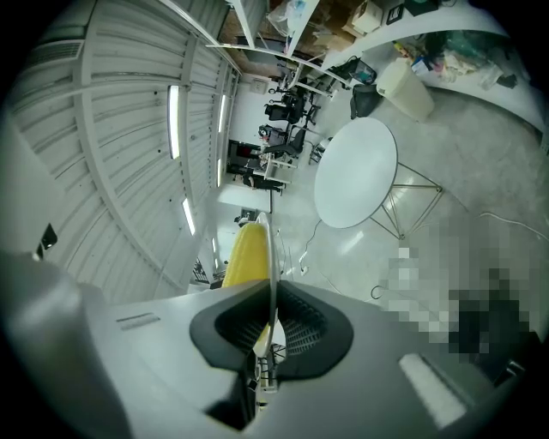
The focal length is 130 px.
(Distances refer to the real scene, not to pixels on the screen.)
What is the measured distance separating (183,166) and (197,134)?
3.607 feet

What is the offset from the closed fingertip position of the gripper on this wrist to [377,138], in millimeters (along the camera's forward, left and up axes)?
(216, -337, 313)

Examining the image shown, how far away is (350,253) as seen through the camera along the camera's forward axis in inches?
43.46

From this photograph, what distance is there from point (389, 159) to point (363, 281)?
3.243 ft

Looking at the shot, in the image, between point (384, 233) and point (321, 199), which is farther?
point (384, 233)

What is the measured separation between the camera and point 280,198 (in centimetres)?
408.3

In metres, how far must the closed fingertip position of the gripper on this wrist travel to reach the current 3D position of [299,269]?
2.11

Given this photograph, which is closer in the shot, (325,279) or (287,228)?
(325,279)

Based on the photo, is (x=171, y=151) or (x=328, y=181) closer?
(x=328, y=181)

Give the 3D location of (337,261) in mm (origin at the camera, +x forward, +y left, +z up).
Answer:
(1252, -633, -454)

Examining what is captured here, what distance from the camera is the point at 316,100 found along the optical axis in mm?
2332

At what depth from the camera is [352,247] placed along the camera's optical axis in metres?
1.09

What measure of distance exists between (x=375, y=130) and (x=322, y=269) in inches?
57.88

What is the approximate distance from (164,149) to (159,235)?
1.70m

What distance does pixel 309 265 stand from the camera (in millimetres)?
1779

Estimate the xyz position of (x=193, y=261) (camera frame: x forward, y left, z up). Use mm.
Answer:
(3844, 2826, -1470)

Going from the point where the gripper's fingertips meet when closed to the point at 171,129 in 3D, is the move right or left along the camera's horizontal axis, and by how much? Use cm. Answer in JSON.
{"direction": "left", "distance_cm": 155.5}

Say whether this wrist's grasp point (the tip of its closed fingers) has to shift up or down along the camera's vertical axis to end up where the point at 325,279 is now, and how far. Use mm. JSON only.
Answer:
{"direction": "down", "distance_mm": 657}

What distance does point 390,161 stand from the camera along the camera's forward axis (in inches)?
11.10

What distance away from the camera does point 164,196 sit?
2.13 meters

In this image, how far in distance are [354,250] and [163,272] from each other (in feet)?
11.04

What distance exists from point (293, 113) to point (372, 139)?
2800mm

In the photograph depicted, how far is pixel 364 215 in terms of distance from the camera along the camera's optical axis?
0.36 m

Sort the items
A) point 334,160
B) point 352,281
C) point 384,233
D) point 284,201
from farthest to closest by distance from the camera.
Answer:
point 284,201 → point 352,281 → point 384,233 → point 334,160

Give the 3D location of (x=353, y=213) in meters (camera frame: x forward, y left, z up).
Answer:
(0.415, -0.268, 0.016)

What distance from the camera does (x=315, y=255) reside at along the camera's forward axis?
1.68 m

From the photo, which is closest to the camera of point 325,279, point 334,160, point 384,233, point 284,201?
point 334,160
